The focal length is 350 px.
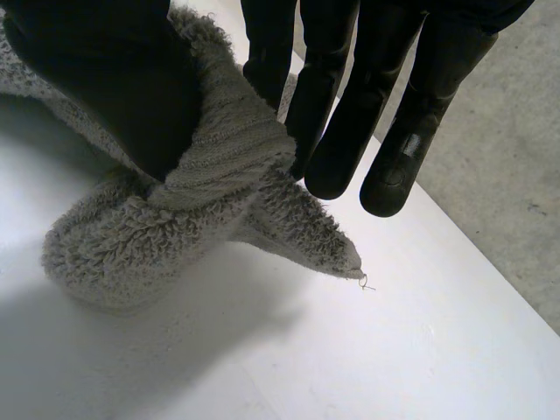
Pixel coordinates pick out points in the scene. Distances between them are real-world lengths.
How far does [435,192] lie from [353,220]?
27.7 centimetres

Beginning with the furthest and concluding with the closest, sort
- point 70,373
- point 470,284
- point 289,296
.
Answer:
point 470,284 > point 289,296 > point 70,373

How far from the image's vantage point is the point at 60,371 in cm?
17.3

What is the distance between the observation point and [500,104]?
53.1cm

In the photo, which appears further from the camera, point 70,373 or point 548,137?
point 548,137

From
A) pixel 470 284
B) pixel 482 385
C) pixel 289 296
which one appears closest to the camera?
pixel 289 296

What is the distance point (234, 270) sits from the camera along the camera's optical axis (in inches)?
10.14

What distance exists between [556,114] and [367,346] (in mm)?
464

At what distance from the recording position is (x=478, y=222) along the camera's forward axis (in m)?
0.581

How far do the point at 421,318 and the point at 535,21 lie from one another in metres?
0.460

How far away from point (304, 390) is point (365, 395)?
0.197ft

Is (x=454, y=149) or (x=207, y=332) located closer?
(x=207, y=332)

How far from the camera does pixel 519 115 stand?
1.709 ft

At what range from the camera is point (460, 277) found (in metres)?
0.471

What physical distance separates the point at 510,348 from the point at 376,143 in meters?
0.369

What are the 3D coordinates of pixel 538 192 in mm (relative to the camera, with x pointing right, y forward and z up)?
(405, 528, 23)

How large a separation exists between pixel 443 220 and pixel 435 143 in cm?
13.3

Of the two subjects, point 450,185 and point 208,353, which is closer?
point 208,353

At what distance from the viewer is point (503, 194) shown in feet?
1.814

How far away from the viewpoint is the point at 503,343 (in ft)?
1.396

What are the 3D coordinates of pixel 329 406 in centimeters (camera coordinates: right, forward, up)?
(3.6, 23.6, -13.8)

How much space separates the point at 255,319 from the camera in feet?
0.796

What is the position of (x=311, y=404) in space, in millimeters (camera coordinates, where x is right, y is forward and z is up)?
(23, 229, -132)
